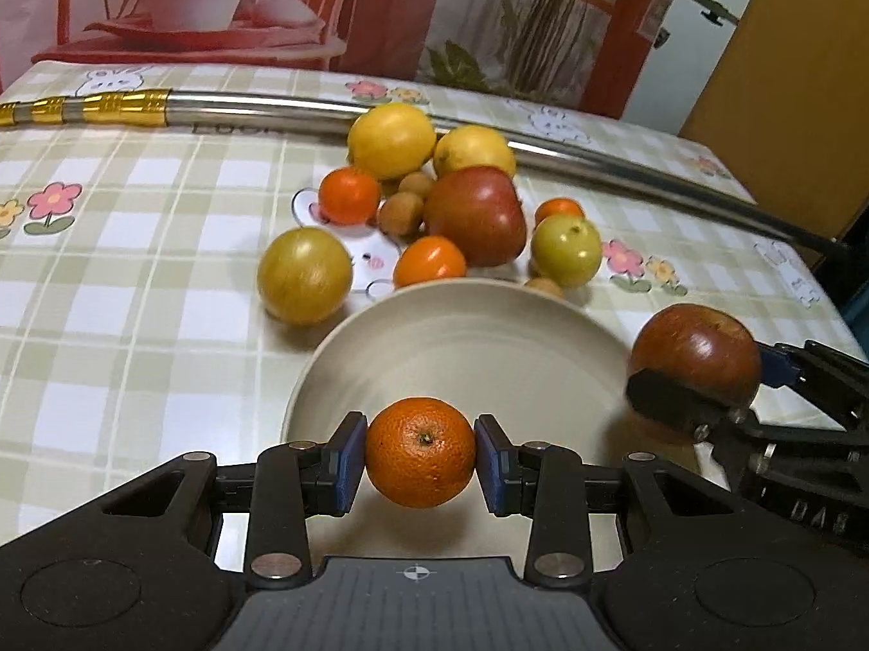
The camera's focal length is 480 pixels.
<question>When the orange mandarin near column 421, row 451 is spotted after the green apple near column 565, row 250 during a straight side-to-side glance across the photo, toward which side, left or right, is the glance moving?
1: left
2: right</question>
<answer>1</answer>
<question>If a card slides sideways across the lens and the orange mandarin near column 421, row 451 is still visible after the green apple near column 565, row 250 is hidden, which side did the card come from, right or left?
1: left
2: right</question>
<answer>2</answer>
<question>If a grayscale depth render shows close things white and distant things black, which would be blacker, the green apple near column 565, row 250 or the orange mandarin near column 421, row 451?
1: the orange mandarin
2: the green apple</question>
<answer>2</answer>
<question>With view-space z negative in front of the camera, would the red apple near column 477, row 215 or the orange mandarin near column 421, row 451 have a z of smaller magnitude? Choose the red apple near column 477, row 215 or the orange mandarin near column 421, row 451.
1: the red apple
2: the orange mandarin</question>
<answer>2</answer>
